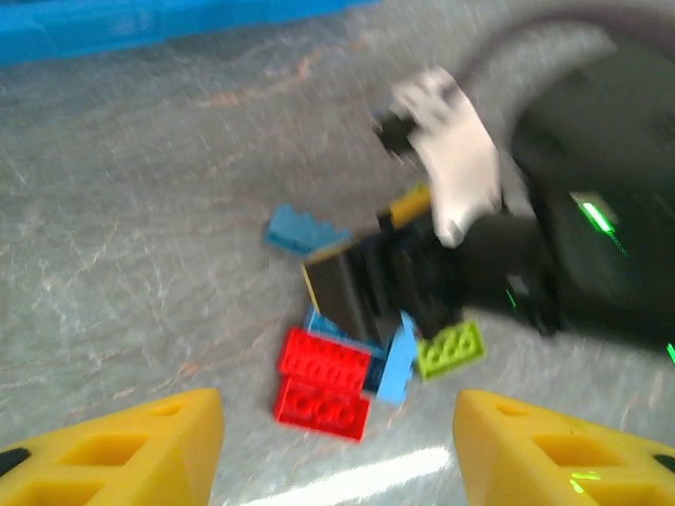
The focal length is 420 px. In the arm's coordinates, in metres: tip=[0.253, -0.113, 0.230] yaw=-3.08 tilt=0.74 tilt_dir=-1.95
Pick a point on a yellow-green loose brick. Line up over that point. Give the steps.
Yellow-green loose brick: pixel (452, 349)
Going straight down, the gripper lands at: (231, 364)
Offset right in the image ≈ 0.179 m
Offset up in the image ≈ 0.007 m
Image right, in the arm's axes = (cos(yaw), sin(yaw)) = (cos(-3.08), sin(-3.08)) = (-0.998, -0.062)
Image up, in the arm's axes = (-sin(yaw), cos(yaw)) = (0.062, -0.998)
Move = offset right × image right + offset up × image up = 0.179 × (-0.998, -0.062) + 0.007 × (0.062, -0.998) = (-0.178, -0.018) m
New position = tip + move = (0.253, -0.113) + (-0.178, -0.018) = (0.075, -0.131) m
Distance to move = √((-0.178)² + (-0.018)²) = 0.179 m
Lined up to begin with (within 0.02 m)? 0.179 ≥ 0.02, so no
